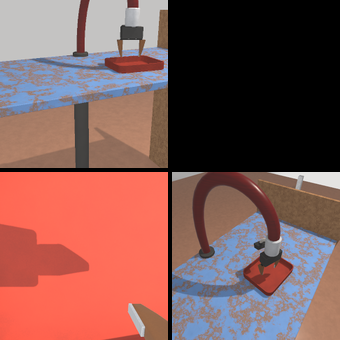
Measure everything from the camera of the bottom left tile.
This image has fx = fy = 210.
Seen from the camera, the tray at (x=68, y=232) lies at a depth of 16 centimetres.
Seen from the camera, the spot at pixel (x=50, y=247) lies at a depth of 16 centimetres.
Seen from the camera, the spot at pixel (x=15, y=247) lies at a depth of 16 centimetres.
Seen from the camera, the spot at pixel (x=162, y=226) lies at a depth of 16 centimetres.
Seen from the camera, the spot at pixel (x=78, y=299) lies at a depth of 18 centimetres.
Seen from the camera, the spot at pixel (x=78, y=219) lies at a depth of 16 centimetres.
